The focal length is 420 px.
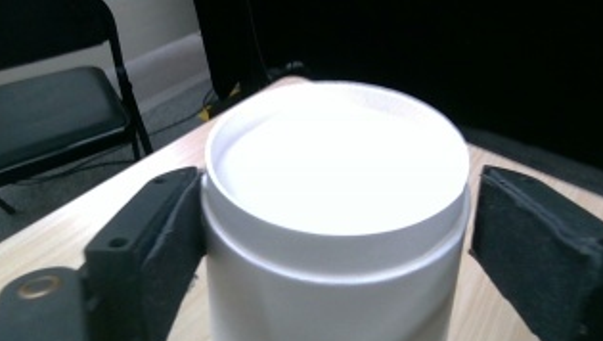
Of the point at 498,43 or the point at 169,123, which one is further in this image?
the point at 169,123

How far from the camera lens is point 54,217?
1.390ft

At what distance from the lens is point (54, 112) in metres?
0.989

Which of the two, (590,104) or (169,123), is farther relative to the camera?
(169,123)

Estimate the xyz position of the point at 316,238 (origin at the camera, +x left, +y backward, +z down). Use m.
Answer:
(-0.003, -0.074, 0.012)

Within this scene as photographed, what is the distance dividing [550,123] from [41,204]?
1535 mm

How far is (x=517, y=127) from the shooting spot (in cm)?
98.7

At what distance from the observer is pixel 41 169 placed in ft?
3.000

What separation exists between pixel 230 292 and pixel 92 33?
89.6 cm

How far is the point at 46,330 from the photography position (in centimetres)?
5.4

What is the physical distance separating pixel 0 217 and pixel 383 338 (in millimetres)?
1627

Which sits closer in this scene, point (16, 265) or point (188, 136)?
point (16, 265)

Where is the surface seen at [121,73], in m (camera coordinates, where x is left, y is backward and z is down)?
(0.425, -0.966, -0.228)

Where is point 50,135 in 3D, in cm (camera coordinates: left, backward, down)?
(56.6, -92.1, -8.0)

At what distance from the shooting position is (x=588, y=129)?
88.7 cm

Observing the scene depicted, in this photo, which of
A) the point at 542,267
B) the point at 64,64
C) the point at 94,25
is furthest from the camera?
the point at 64,64

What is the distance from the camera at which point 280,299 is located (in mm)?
80

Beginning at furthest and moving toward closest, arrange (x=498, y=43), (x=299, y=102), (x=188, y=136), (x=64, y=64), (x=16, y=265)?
(x=64, y=64) > (x=498, y=43) > (x=188, y=136) > (x=16, y=265) > (x=299, y=102)

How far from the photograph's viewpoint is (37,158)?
0.896m

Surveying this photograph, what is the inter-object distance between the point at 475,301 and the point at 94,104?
97.5 centimetres

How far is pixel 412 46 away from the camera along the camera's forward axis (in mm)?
1065

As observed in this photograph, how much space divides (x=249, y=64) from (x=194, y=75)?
1.516ft

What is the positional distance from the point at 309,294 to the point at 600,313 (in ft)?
0.161
